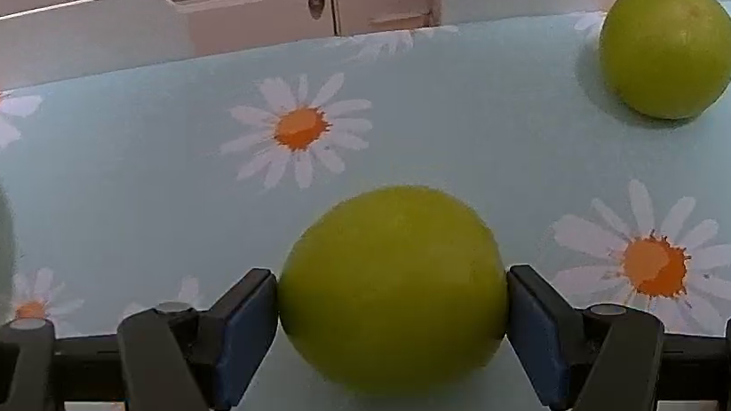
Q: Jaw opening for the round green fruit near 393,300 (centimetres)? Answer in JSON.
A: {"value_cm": 5}
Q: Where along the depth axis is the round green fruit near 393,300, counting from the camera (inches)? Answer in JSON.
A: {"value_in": 5}
